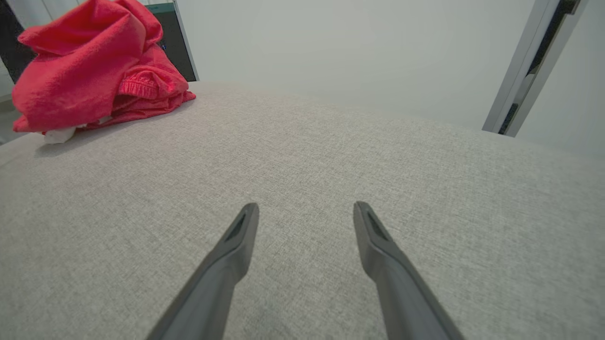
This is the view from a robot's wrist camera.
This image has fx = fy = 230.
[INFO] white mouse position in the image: Not in view.
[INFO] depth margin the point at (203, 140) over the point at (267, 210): 93 mm.
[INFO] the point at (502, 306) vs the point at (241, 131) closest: The point at (502, 306).
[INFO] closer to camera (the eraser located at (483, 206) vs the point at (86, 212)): Not in frame.
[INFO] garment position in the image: (90, 71)
